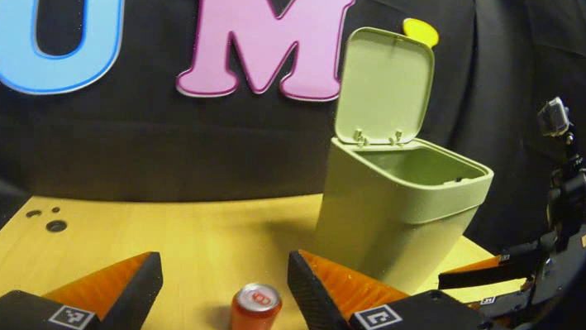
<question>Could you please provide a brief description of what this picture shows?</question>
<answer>The picture shows a red can and a green bin with a raised lid on a wooden table, viewed past a gripper's black and orange fingers, with large colorful letters on a black cloth backdrop.</answer>
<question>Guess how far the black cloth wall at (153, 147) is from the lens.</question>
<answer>480 millimetres</answer>
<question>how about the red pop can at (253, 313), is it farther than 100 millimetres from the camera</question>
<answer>yes</answer>
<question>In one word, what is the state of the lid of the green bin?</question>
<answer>Open</answer>
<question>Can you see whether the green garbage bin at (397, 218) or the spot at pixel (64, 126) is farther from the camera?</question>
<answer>the spot at pixel (64, 126)</answer>
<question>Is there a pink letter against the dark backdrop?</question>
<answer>Yes, there is.</answer>
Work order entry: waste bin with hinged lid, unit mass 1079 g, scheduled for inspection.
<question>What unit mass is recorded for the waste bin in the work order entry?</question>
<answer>1079 g</answer>
